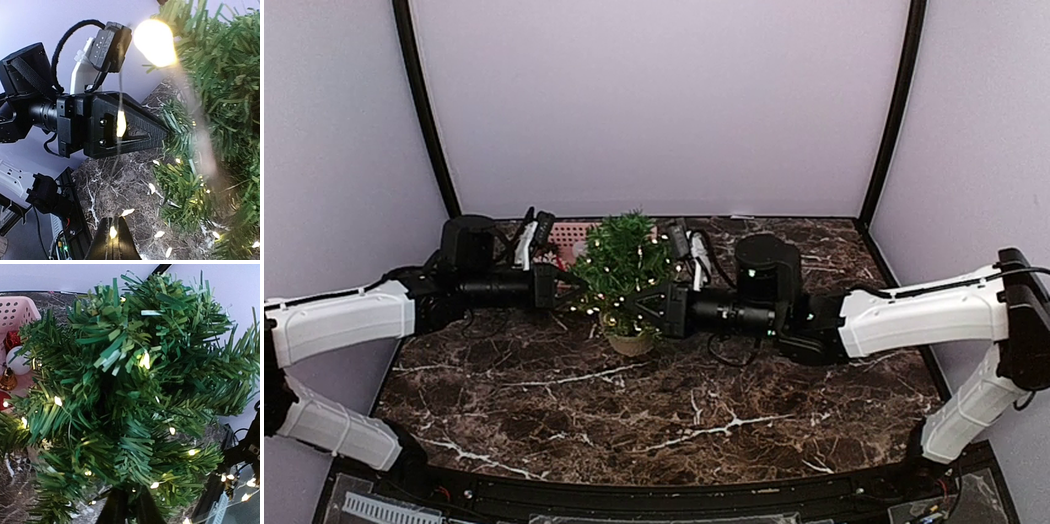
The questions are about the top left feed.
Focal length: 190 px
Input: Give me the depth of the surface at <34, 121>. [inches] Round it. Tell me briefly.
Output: The distance from the camera to the surface at <34, 121> is 9 inches.
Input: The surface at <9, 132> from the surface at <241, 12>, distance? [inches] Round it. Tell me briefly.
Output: The surface at <9, 132> and the surface at <241, 12> are 26 inches apart.
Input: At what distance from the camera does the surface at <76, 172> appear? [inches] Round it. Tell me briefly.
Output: In camera coordinates, the surface at <76, 172> has a depth of 24 inches.
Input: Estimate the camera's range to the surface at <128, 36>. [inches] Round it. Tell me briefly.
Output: From where the picture was taken, the surface at <128, 36> is about 7 inches away.
